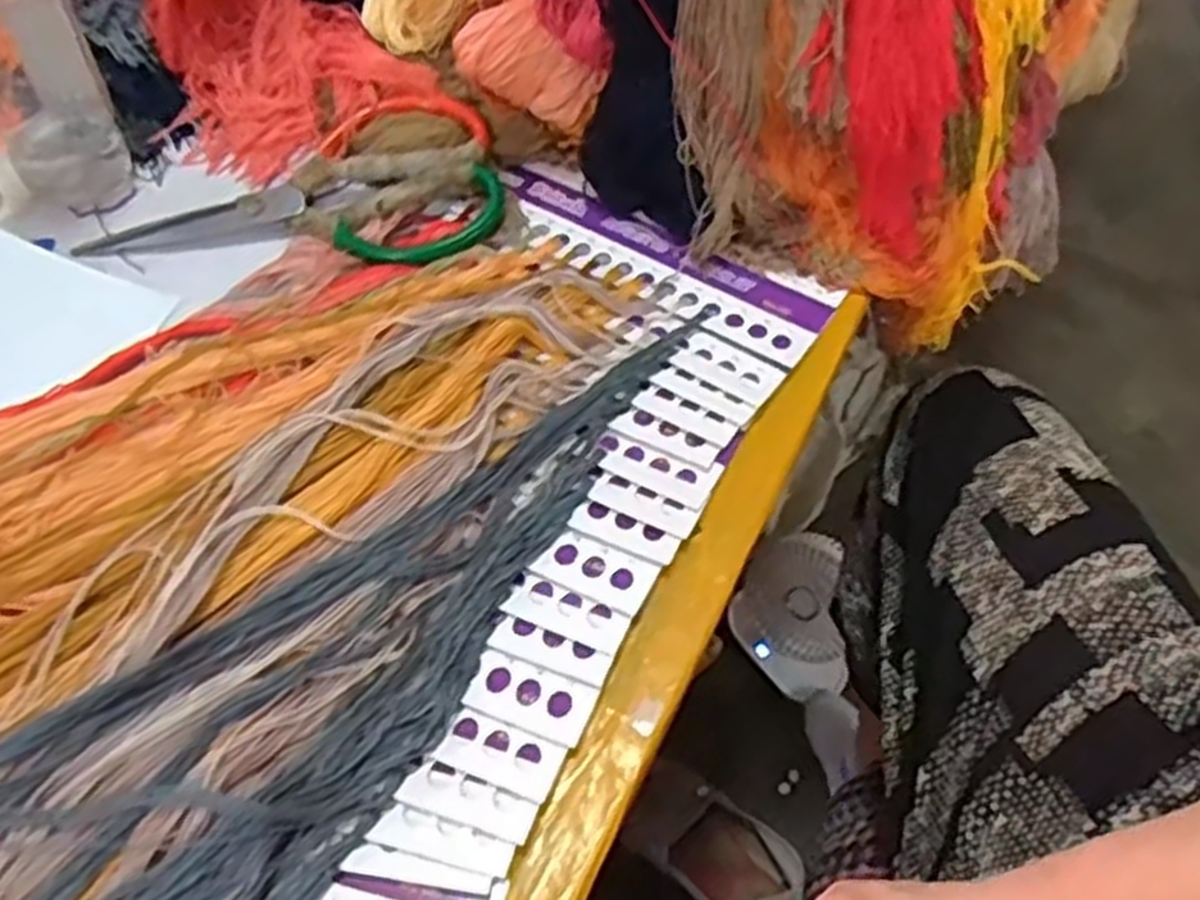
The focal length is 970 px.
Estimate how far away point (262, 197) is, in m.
0.508
